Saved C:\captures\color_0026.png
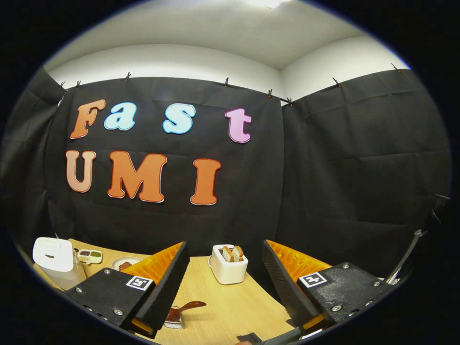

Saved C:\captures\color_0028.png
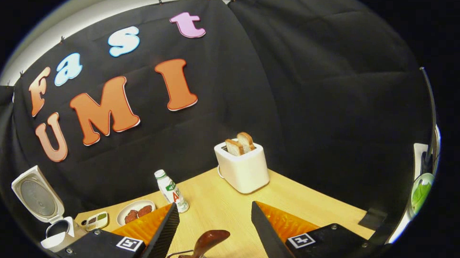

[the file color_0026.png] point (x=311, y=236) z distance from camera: 76.6 centimeters.
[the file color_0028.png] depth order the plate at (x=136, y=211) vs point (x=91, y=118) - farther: Point (x=91, y=118).
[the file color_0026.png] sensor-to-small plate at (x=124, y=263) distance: 53.0 centimeters.
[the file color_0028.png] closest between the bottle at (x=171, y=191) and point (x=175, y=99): The bottle at (x=171, y=191).
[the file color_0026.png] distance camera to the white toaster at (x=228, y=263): 51.8 centimeters.
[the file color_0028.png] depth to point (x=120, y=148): 63.5 centimeters.
